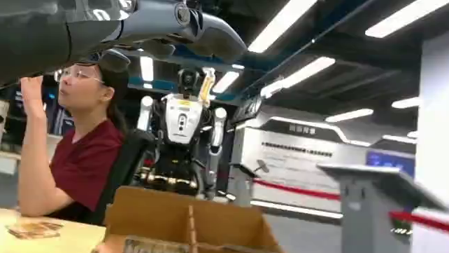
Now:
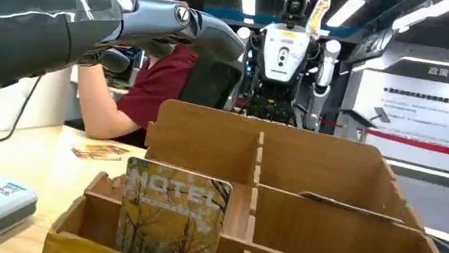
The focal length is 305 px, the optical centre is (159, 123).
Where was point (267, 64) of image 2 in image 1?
[169, 129]
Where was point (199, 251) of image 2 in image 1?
out of view
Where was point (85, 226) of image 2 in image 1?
out of view
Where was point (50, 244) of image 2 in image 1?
out of view
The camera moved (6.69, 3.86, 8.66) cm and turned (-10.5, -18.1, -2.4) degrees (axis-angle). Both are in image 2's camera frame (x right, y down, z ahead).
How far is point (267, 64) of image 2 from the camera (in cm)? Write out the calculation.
In image 1: (169, 129)
Lens distortion: small
Without the rotation = (169, 129) rotated by (10.5, 18.1, 2.4) degrees = (272, 73)
Parallax in y = 73 - 64 = 9 px, too small to triangulate
Depth ≈ 202.8 cm
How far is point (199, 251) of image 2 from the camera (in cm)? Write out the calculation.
In image 1: out of view, so can't triangulate
Depth ≈ 14.0 cm
